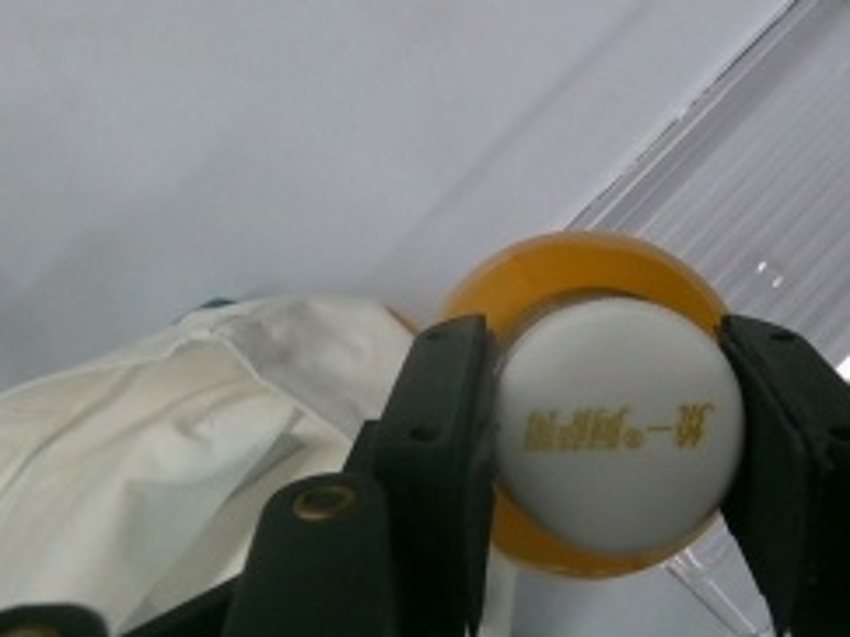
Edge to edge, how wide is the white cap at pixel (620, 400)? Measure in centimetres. Approx. 2.9 centimetres
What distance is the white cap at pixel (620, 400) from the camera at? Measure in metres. Approx. 0.091 metres
